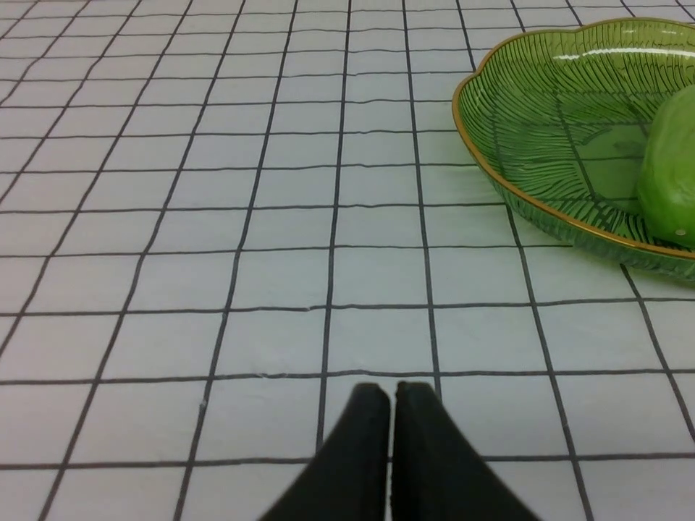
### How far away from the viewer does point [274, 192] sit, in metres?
~0.376 metres

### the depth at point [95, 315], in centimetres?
~30.9 centimetres

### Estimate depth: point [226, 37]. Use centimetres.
~53.5 centimetres

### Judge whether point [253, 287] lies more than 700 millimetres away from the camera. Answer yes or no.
no

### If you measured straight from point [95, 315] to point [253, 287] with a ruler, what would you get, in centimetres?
~7.2 centimetres

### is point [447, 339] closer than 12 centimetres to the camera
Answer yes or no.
no

